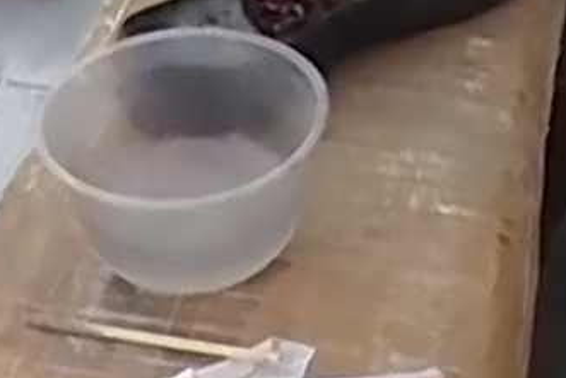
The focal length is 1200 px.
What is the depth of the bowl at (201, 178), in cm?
59.5
